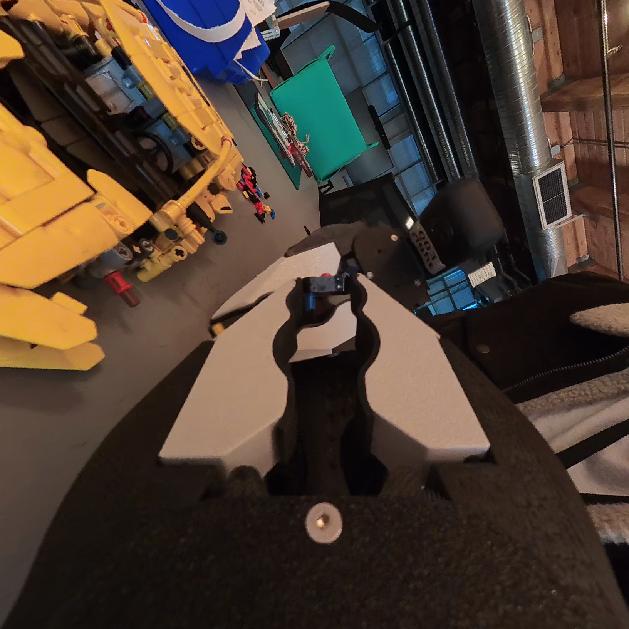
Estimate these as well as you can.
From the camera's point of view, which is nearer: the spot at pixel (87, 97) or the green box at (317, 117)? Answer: the spot at pixel (87, 97)
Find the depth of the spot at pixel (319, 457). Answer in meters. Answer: 0.210 m
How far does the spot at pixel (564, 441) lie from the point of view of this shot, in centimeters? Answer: 27.1 cm
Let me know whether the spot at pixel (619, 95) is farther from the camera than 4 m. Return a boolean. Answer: false
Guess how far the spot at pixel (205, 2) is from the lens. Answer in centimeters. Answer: 36.9 cm
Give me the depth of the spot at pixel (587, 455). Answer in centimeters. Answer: 25.8 cm
